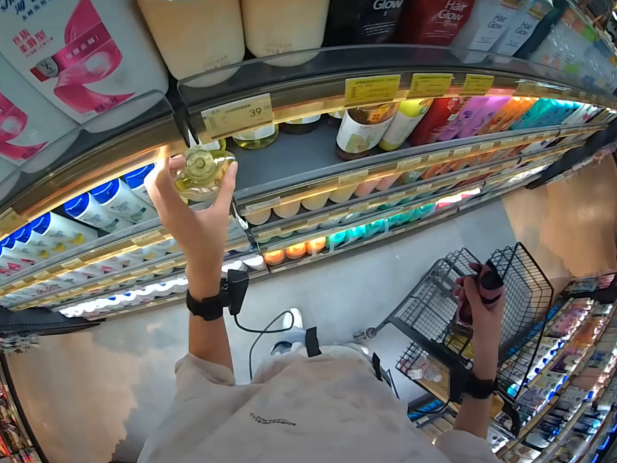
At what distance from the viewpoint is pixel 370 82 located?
0.801ft

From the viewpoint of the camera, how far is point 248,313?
1539 mm

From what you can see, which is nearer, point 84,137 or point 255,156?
point 84,137

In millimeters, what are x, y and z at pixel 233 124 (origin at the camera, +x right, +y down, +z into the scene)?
(-71, -104, 241)

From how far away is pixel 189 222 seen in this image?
0.924 ft

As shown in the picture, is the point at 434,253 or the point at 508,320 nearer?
the point at 508,320

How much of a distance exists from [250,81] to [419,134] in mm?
392

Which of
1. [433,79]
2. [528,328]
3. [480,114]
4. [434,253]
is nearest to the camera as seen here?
[433,79]

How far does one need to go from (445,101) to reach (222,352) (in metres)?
0.551

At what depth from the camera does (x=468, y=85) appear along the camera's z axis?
27.5cm

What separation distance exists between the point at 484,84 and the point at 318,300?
140.3cm

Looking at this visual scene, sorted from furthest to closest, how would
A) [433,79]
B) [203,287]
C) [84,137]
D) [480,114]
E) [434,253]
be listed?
[434,253] → [480,114] → [203,287] → [433,79] → [84,137]

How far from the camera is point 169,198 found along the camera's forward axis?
10.34 inches

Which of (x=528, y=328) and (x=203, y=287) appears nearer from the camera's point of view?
(x=203, y=287)

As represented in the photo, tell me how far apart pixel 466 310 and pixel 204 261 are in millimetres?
404

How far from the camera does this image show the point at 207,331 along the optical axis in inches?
13.55

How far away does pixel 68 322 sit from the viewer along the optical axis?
3.342 feet

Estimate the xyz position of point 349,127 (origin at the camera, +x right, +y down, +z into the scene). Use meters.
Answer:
(0.066, -0.162, 0.399)

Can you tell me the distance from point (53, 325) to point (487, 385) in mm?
1750

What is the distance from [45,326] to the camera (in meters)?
0.814

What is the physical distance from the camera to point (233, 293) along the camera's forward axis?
38.1 centimetres

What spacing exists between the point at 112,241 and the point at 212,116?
0.391 meters

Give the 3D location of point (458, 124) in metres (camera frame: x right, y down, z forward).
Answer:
(0.318, -0.221, 0.471)
